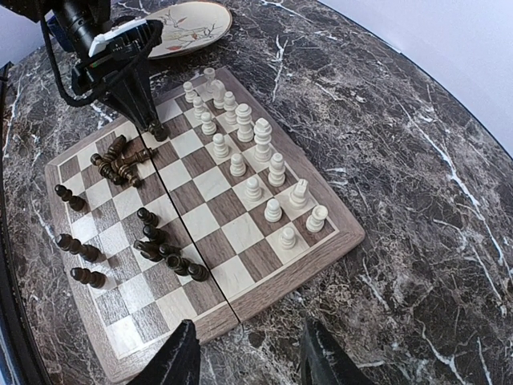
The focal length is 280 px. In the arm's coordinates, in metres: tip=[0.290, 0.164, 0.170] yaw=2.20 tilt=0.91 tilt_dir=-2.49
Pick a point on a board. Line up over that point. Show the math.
Board: pixel (221, 232)
Spot straight below the gripper: (254, 325)
Gap right in the image ~ -0.030 m
Gap up in the image ~ 0.086 m
Image right, in the arm's axes = (cos(yaw), sin(yaw)) = (cos(2.20), sin(2.20)) = (-0.589, 0.808)
Image up, in the arm's axes = (-sin(yaw), cos(yaw)) = (-0.808, -0.589)
Move = gap right * image right + gap up * image up = -0.030 * (-0.589, 0.808) + 0.086 * (-0.808, -0.589) = (-0.052, -0.075) m
Goal = tip + move = (0.290, 0.164) + (-0.052, -0.075) = (0.238, 0.089) m
Distance to move = sqrt((-0.052)**2 + (-0.075)**2) = 0.091 m
Lined up already (within 0.02 m)? 0.091 >= 0.02, so no
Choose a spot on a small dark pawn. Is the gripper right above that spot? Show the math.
Small dark pawn: pixel (148, 218)
Spot straight below the gripper: (254, 325)
Gap right in the image ~ -0.097 m
Gap up in the image ~ 0.093 m
Image right, in the arm's axes = (cos(yaw), sin(yaw)) = (cos(2.20), sin(2.20)) = (-0.589, 0.808)
Image up, in the arm's axes = (-sin(yaw), cos(yaw)) = (-0.808, -0.589)
Move = gap right * image right + gap up * image up = -0.097 * (-0.589, 0.808) + 0.093 * (-0.808, -0.589) = (-0.018, -0.133) m
Goal = tip + move = (0.290, 0.164) + (-0.018, -0.133) = (0.272, 0.031) m
Distance to move = sqrt((-0.018)**2 + (-0.133)**2) = 0.134 m
Lined up (within 0.02 m)? 0.134 >= 0.02, so no
